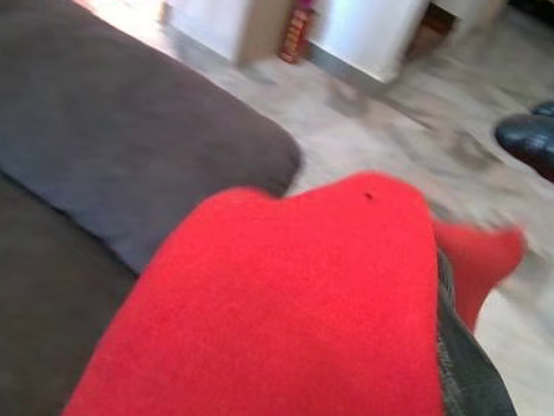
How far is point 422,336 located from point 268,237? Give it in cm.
2.6
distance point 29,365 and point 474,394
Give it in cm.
51.3
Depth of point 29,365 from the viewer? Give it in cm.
48.5
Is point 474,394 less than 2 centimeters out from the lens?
No.
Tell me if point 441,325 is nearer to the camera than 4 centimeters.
No.
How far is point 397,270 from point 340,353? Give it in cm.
1.6
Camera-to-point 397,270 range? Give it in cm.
6.9
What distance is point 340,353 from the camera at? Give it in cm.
5.9
